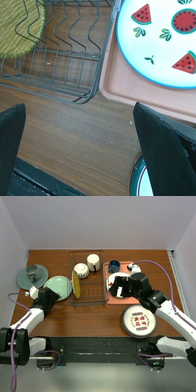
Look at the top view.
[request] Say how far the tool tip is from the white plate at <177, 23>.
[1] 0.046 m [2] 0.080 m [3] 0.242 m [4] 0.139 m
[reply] [3] 0.242 m
